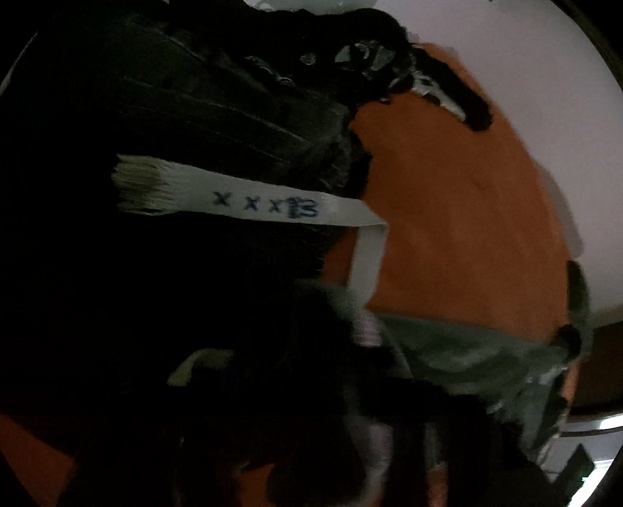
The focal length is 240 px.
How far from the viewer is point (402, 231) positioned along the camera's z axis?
0.22 m

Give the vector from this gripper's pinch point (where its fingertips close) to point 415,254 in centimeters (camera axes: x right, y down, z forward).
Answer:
(10.3, -4.1, 8.8)

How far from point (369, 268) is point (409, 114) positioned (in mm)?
257

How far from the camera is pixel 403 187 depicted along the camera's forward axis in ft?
0.77

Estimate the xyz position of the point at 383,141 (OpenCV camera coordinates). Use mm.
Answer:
(85, -140, 246)

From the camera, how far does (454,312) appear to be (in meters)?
0.22

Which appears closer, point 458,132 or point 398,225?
point 398,225

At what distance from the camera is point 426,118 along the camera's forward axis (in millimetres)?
295

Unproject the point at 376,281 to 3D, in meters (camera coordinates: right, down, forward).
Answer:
(0.056, 0.017, 0.197)

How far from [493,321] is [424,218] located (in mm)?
174

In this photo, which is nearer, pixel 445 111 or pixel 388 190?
pixel 388 190

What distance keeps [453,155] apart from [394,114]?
0.11 metres

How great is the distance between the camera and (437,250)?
22.9 cm

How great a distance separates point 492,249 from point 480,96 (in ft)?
1.33

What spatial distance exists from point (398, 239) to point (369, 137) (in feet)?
0.41

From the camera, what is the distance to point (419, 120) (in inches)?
11.26

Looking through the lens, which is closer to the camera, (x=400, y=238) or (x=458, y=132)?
(x=400, y=238)

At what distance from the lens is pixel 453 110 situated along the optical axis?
329 mm

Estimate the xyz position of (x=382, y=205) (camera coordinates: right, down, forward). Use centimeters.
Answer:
(7.0, -5.4, 22.0)

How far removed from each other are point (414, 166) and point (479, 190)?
14.5 cm

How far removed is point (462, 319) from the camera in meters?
0.22

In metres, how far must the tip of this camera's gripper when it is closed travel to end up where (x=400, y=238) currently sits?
0.13

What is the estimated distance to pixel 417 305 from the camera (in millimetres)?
206
